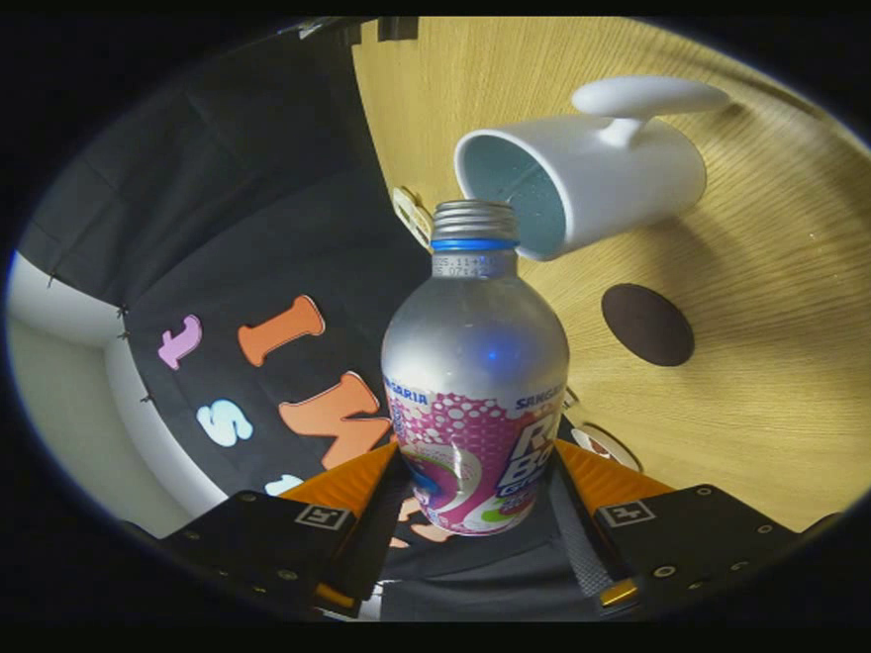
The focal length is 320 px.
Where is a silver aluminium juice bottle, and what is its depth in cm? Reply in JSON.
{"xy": [477, 340], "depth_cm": 8.6}
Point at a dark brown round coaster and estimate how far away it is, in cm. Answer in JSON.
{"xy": [648, 326], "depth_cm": 18.7}
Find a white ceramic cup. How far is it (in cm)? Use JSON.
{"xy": [596, 172], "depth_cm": 7.9}
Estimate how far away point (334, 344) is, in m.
0.64
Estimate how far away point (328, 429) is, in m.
0.64
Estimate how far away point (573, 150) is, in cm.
7.6
